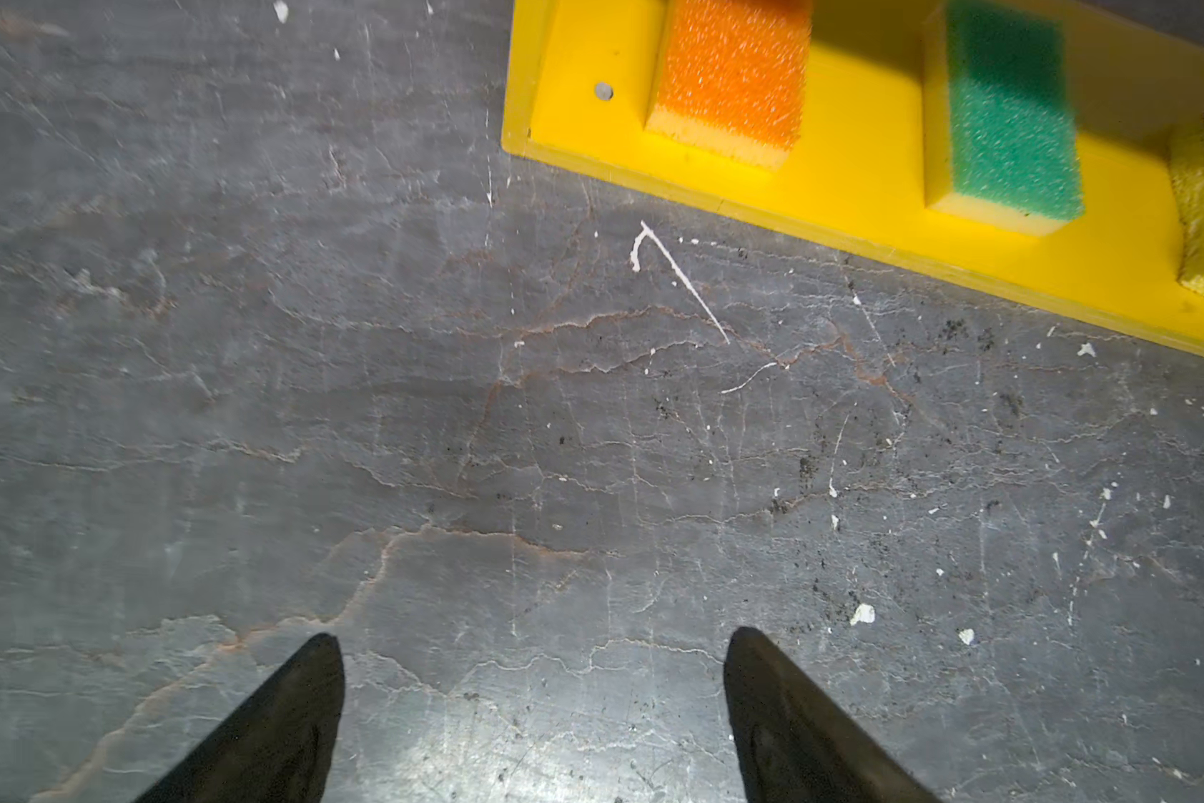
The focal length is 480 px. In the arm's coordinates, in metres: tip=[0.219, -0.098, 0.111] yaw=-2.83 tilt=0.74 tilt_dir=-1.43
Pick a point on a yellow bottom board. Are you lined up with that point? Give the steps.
Yellow bottom board: at (853, 134)
Going straight down, the gripper lands at: (493, 598)
Error right in the picture: about 0.184 m
Error up in the picture: about 0.211 m
Picture right, in the arm's axes = (cos(yaw), sin(yaw)) = (cos(-2.83), sin(-2.83)) = (-0.952, -0.307)
Picture up, in the arm's axes = (-sin(yaw), cos(yaw)) = (0.307, -0.952)
Move = error right * picture right + error up * picture up = 0.184 * (-0.952, -0.307) + 0.211 * (0.307, -0.952) = (-0.110, -0.257) m
Goal = tip + move = (0.219, -0.098) + (-0.110, -0.257) = (0.109, -0.355) m
Distance to move = sqrt((-0.110)^2 + (-0.257)^2) = 0.280 m
Lined up (within 0.02 m)? 0.280 >= 0.02, so no
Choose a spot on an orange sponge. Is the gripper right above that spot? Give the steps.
Orange sponge: at (731, 66)
Going straight down, the gripper lands at: (493, 598)
Error right in the picture: about 0.106 m
Error up in the picture: about 0.220 m
Picture right, in the arm's axes = (cos(yaw), sin(yaw)) = (cos(-2.83), sin(-2.83)) = (-0.952, -0.307)
Picture up, in the arm's axes = (-sin(yaw), cos(yaw)) = (0.307, -0.952)
Move = error right * picture right + error up * picture up = 0.106 * (-0.952, -0.307) + 0.220 * (0.307, -0.952) = (-0.033, -0.242) m
Goal = tip + move = (0.219, -0.098) + (-0.033, -0.242) = (0.186, -0.340) m
Distance to move = sqrt((-0.033)^2 + (-0.242)^2) = 0.244 m
Lined up (within 0.02 m)? 0.244 >= 0.02, so no
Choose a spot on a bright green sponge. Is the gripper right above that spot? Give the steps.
Bright green sponge: at (1007, 105)
Going straight down, the gripper lands at: (493, 598)
Error right in the picture: about 0.255 m
Error up in the picture: about 0.216 m
Picture right, in the arm's axes = (cos(yaw), sin(yaw)) = (cos(-2.83), sin(-2.83)) = (-0.952, -0.307)
Picture up, in the arm's axes = (-sin(yaw), cos(yaw)) = (0.307, -0.952)
Move = error right * picture right + error up * picture up = 0.255 * (-0.952, -0.307) + 0.216 * (0.307, -0.952) = (-0.176, -0.284) m
Goal = tip + move = (0.219, -0.098) + (-0.176, -0.284) = (0.043, -0.382) m
Distance to move = sqrt((-0.176)^2 + (-0.284)^2) = 0.334 m
Lined up (within 0.02 m)? 0.334 >= 0.02, so no
